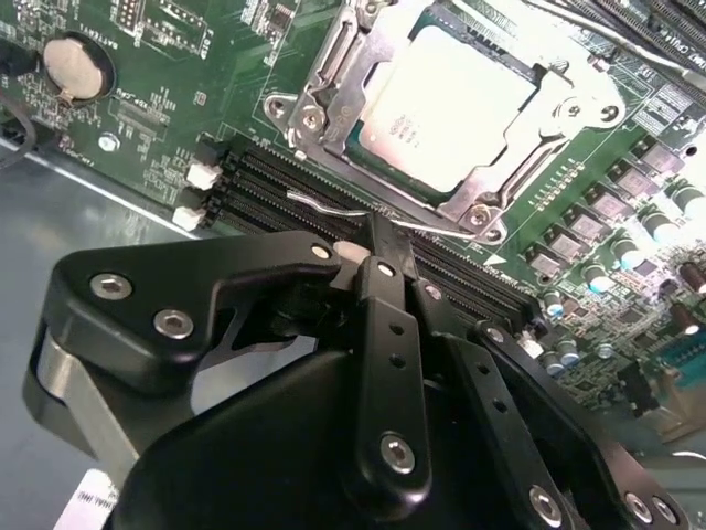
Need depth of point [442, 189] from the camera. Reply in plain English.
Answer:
That's 0.156 m.
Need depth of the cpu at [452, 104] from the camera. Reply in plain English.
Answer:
That's 0.138 m.
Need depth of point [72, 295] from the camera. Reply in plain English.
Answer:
That's 0.065 m.
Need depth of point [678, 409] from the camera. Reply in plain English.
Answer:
That's 0.190 m.
